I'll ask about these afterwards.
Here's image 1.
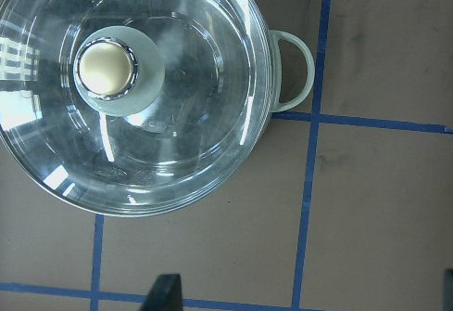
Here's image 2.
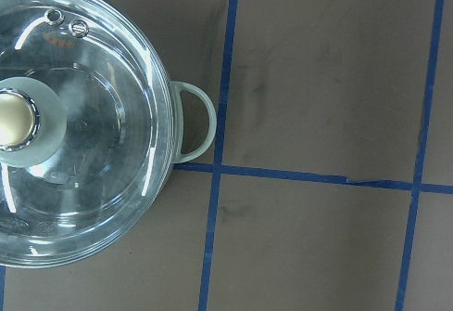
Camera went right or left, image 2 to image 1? left
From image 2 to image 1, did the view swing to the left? yes
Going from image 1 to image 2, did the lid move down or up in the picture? down
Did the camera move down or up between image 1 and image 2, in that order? up
